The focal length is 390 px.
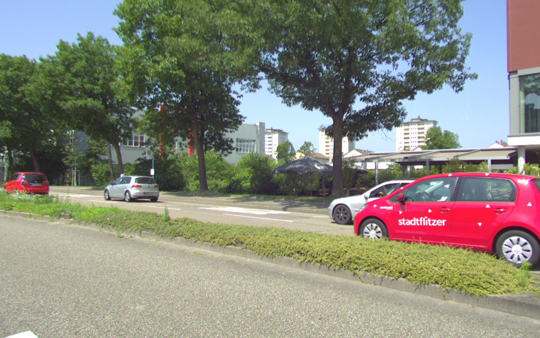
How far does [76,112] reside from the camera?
32528 mm

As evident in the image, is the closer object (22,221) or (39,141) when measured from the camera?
(22,221)

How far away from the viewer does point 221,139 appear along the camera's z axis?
3013 centimetres

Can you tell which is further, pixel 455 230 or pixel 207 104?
pixel 207 104

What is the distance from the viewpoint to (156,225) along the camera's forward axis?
879 centimetres

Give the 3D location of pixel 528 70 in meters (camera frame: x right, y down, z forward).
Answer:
(14.08, -5.23, 20.59)

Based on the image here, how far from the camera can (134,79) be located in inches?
909

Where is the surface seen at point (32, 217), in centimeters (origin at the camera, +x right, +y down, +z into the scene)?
(-748, 147, 1260)

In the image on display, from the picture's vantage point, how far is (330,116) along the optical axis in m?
20.4

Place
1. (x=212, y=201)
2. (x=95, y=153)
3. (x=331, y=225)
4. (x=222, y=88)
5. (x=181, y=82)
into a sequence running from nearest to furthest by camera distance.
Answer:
(x=331, y=225) < (x=212, y=201) < (x=181, y=82) < (x=222, y=88) < (x=95, y=153)

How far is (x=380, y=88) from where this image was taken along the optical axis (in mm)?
18528

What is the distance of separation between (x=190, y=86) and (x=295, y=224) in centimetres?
1447

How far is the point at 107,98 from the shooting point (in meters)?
37.5

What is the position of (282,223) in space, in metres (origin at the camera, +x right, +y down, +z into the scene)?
(0.40, 1.63, 11.99)

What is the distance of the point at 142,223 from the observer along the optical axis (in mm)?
8943

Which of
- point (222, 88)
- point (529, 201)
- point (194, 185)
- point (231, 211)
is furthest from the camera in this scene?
point (194, 185)

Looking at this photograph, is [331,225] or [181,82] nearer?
[331,225]

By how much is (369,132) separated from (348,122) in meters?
1.50

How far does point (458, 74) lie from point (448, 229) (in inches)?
562

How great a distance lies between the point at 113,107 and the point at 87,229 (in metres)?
29.4

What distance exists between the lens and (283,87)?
941 inches

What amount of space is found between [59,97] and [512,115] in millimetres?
33084

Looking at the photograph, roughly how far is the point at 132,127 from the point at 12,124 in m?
23.4
